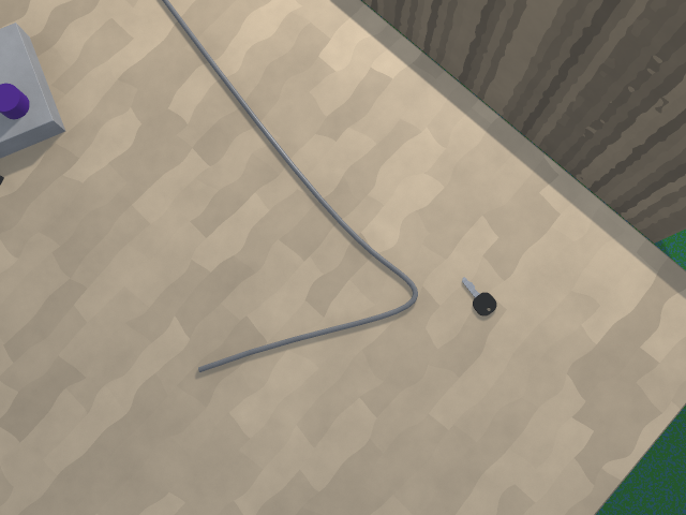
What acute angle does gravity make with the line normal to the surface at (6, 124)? 1°
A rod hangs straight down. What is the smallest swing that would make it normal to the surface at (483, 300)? 0°
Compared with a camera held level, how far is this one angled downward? 80°
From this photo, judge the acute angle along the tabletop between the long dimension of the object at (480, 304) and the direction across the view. 53°
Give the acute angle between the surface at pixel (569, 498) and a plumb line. 90°
